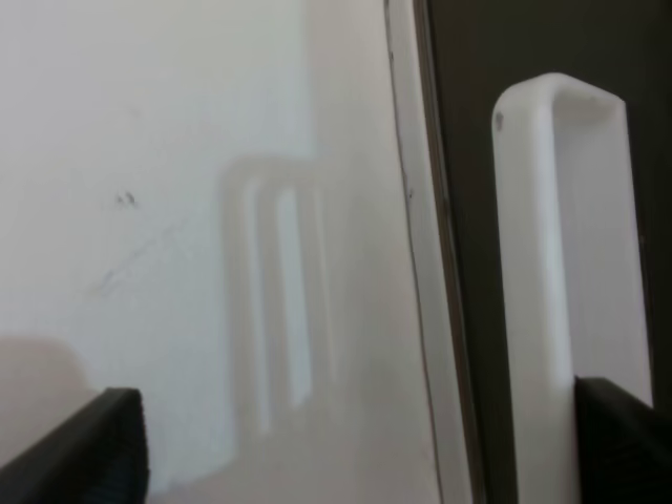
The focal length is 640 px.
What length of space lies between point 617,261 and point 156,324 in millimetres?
104

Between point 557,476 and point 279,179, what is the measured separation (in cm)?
9.6

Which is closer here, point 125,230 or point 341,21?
point 125,230

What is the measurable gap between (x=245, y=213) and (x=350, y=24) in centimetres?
7.0

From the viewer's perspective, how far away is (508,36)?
171 mm

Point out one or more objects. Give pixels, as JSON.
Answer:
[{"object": "handle", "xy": [567, 273]}]

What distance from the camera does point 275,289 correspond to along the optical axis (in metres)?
0.163

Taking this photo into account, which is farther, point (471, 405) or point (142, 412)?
point (471, 405)

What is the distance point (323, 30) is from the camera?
0.183 meters

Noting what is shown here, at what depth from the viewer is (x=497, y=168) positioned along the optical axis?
131mm

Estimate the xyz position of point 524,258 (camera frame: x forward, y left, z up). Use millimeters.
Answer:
(125, -36, -1)

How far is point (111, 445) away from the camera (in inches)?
4.11

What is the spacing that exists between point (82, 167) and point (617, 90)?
0.121 metres

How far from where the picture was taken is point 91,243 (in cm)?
13.7

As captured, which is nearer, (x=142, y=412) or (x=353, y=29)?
(x=142, y=412)

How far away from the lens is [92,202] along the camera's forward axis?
0.139m

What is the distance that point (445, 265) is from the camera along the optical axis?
0.602 ft

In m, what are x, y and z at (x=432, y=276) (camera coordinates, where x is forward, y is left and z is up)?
(0.187, -0.027, -0.007)
